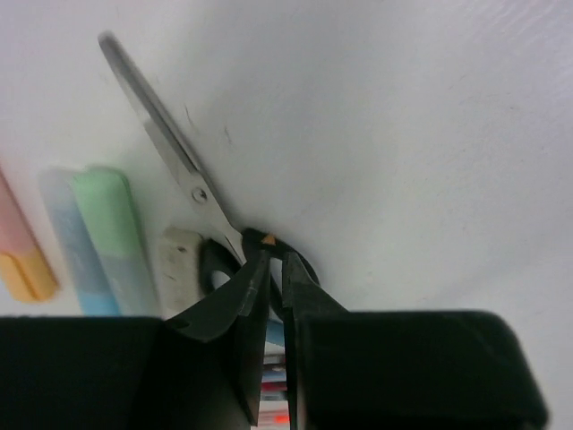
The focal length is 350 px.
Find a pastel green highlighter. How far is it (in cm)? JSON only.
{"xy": [102, 193], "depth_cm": 15.5}
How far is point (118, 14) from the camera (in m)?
0.125
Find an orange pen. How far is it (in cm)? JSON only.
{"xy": [29, 278], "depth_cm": 20.8}
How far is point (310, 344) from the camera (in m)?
0.039
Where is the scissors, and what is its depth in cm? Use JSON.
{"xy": [243, 244], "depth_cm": 16.5}
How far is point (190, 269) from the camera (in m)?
0.182
